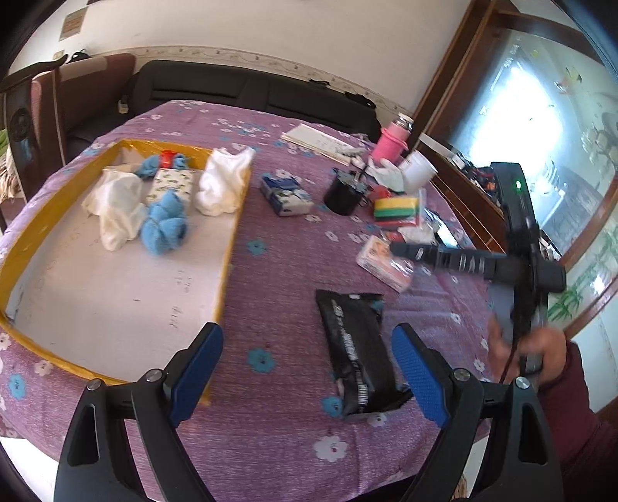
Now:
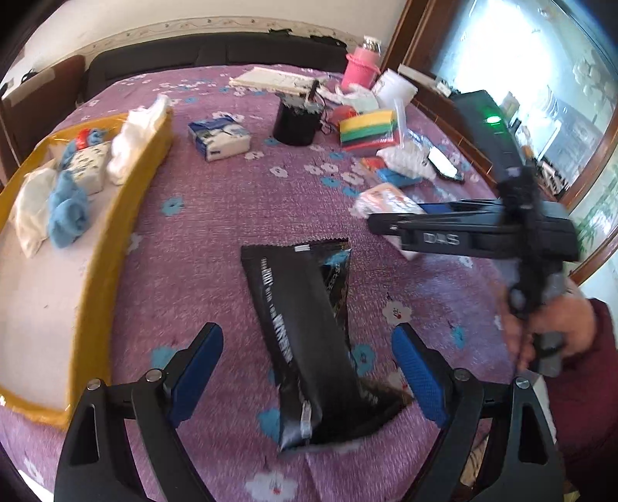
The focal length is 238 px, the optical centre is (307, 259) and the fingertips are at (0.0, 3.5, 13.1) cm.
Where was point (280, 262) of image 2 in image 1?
[344, 303]
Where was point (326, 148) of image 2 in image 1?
[363, 220]
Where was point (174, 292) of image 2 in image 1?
[264, 312]
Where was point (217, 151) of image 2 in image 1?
[288, 210]
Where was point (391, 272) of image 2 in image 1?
[404, 320]
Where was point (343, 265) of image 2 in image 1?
[381, 310]
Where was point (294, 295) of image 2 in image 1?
[356, 324]
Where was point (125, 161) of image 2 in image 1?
[218, 199]
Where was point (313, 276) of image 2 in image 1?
[367, 314]
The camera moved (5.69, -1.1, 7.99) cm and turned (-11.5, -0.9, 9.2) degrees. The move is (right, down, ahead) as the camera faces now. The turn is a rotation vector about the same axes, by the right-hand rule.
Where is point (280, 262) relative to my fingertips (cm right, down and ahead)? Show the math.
Match in image 1: (344, 303)
Lens distortion: small
Without the rotation = (344, 303) rotated by (11.5, 0.9, -9.2) degrees = (350, 248)
Shift in x = 350 − 280 = 70 px
Pixels from centre = 350 − 307 = 43 px
Depth = (focal length × move right − pixels from centre × move ahead) ÷ shift = (238 × 5.69 − 43 × 7.99) ÷ 70 = (1354.22 − 343.57) ÷ 70 = 1010.65 ÷ 70 = 14.4 cm
Right of the camera = (x − centre x) × depth ÷ focal length = (280 − 307) × 14.4 ÷ 238 = -1.6 cm
Down from the camera = (y − centre y) × depth ÷ focal length = (262 − 259) × 14.4 ÷ 238 = 0.2 cm
From the fingertips = (right, down, depth) − fingertips = (-1.6, 0.2, 14.4) − (0.0, 3.5, 13.1) = (-1.6, -3.3, 1.3) cm
Between the fingers? no
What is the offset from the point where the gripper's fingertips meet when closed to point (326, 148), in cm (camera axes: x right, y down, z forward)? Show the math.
Match in image 1: (363, 220)
Lens distortion: small
Without the rotation = (363, 220) rotated by (11.5, 0.9, -9.2) degrees = (359, 159)
Shift in x = 359 − 326 = 33 px
Pixels from centre = 359 − 307 = 52 px
Depth = (focal length × move right − pixels from centre × move ahead) ÷ shift = (238 × 5.69 − 52 × 7.99) ÷ 33 = (1354.22 − 415.48) ÷ 33 = 938.74 ÷ 33 = 28.4 cm
Right of the camera ≈ 2.4 cm
Down from the camera ≈ -14.5 cm
From the fingertips = (right, down, depth) − fingertips = (2.4, -14.5, 28.4) − (0.0, 3.5, 13.1) = (2.4, -18.0, 15.3) cm
Between the fingers? no
